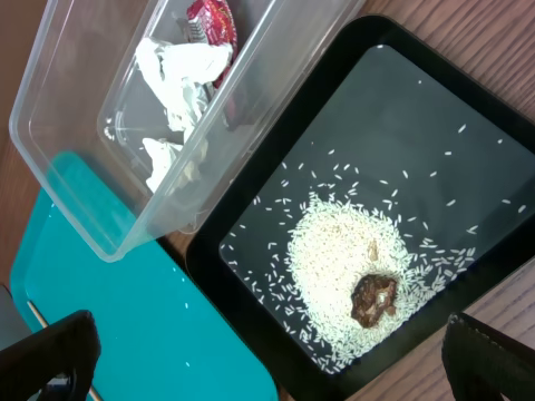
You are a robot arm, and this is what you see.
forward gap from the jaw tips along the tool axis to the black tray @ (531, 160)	15.8cm
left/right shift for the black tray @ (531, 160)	Right: 17.4cm
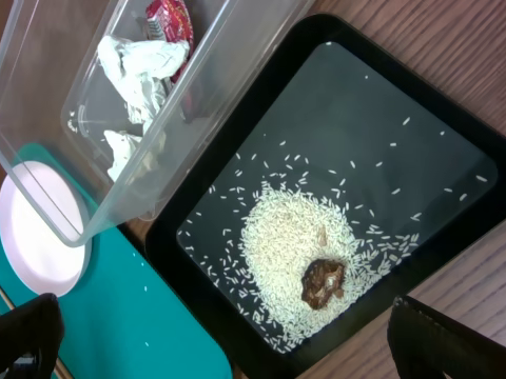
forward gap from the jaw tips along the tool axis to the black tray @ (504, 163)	14.5cm
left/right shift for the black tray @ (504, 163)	Right: 18.9cm
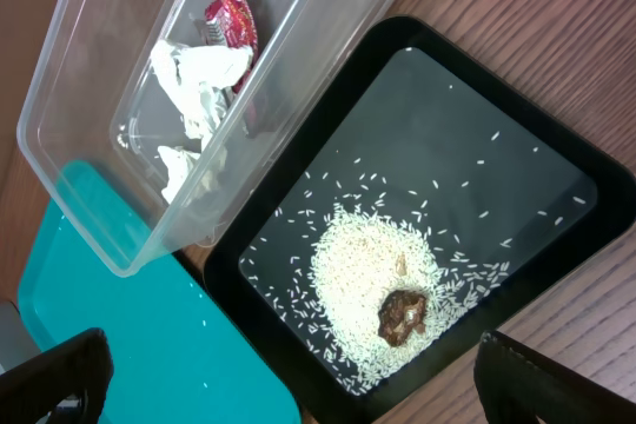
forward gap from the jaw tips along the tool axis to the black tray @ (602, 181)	14.6cm
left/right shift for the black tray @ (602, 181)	Right: 18.8cm
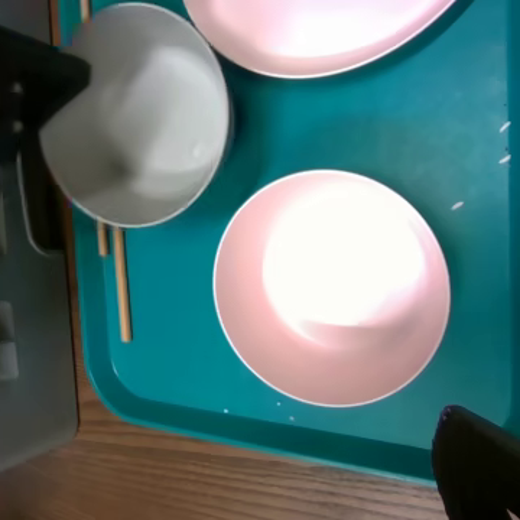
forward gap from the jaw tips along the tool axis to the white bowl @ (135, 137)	26.0cm
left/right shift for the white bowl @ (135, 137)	Left: 5.2cm
